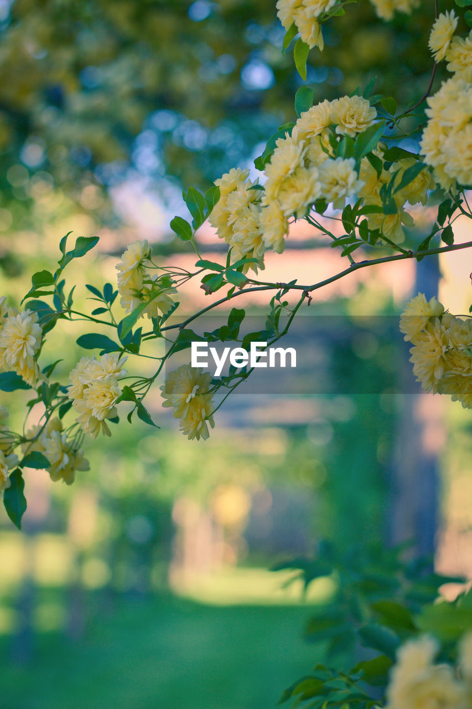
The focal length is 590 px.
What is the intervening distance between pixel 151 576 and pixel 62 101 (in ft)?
18.5

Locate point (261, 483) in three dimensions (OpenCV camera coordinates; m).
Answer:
(0.40, 2.03, 9.26)

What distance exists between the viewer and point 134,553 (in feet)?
20.5

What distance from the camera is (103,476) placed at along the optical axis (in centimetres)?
500

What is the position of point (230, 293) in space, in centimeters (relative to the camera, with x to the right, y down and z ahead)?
(-1, -6, 54)

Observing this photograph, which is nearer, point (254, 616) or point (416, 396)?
point (416, 396)

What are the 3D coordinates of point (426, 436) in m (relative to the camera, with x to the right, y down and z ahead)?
(0.92, 0.39, 2.82)

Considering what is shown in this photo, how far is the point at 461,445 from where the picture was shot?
4.69 m

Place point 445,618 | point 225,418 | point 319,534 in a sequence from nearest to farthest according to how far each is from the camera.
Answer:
point 445,618 < point 319,534 < point 225,418

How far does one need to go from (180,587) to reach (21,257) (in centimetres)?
575

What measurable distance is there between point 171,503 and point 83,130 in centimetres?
479

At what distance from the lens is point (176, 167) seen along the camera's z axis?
2191mm

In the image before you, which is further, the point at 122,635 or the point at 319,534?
the point at 122,635

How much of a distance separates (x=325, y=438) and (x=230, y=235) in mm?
3709

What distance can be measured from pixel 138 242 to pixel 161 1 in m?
1.42

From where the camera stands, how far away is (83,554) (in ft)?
16.1

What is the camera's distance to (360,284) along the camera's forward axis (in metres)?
2.36

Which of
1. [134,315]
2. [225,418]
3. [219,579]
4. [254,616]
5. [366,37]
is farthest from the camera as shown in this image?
[219,579]

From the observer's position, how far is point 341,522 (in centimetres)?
370

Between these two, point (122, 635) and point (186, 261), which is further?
point (122, 635)

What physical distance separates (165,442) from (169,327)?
487cm

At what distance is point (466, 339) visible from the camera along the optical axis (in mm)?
538

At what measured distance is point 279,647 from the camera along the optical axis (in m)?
5.20
